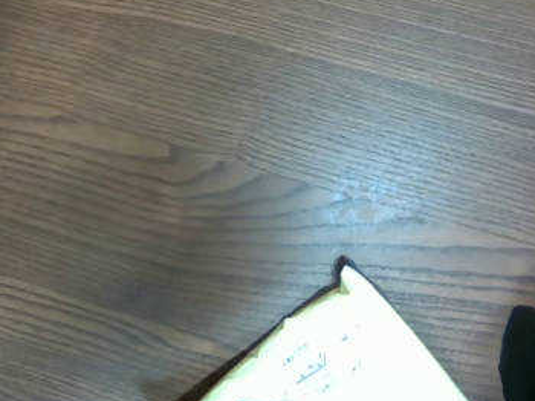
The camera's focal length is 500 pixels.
Should you shift left or right to be lined up with the pale yellow pouch at 356,371?
The pale yellow pouch at 356,371? right.
How far should the end effector advance along its axis to be level with the pale yellow pouch at 356,371 (inches)?
Still 6.1 inches.
